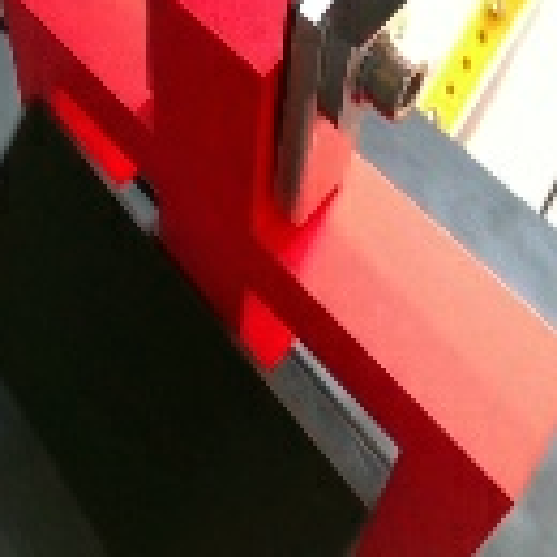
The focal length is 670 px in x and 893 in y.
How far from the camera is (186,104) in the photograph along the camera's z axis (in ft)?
0.44

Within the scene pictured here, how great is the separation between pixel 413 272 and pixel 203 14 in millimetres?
58

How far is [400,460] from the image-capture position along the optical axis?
0.463 feet

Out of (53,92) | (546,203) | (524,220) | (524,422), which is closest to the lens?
(524,422)

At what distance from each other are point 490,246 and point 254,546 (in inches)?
13.62

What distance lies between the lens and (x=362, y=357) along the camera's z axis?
134 mm

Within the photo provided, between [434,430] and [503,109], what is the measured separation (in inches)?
20.16

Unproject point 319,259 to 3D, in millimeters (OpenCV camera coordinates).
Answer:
(8, -3, 141)

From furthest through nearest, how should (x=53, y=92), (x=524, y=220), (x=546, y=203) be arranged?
(x=546, y=203)
(x=524, y=220)
(x=53, y=92)

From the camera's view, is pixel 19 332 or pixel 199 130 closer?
pixel 199 130

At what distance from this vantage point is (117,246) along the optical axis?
0.527ft

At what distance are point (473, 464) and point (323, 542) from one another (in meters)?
0.03

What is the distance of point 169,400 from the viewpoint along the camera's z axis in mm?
152

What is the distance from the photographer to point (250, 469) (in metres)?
0.14

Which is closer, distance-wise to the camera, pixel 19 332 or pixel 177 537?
pixel 177 537

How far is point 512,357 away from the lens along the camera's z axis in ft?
0.45

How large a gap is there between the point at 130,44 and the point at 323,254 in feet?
0.22

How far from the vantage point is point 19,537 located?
136 millimetres

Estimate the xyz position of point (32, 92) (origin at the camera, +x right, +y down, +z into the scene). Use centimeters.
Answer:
(-7.2, -4.1, 18.8)

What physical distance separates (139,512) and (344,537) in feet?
0.16

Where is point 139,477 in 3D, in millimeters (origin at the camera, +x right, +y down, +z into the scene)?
(-32, 34, 153)

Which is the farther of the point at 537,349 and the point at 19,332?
the point at 19,332

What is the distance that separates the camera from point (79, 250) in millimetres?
165
